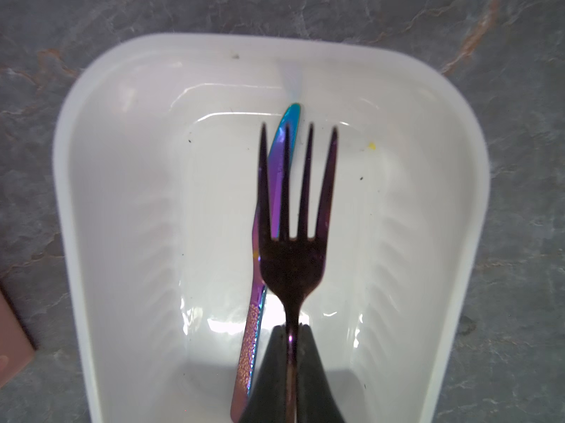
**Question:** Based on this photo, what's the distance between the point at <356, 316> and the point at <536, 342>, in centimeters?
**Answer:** Approximately 14cm.

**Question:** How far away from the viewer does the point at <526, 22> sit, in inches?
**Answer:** It's about 5in away.

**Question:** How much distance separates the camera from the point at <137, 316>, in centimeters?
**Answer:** About 14cm.

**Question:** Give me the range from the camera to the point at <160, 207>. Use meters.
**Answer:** 0.15m or so.

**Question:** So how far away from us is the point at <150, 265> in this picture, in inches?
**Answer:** The camera is 6in from the point at <150, 265>.

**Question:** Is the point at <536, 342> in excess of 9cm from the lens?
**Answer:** Yes.

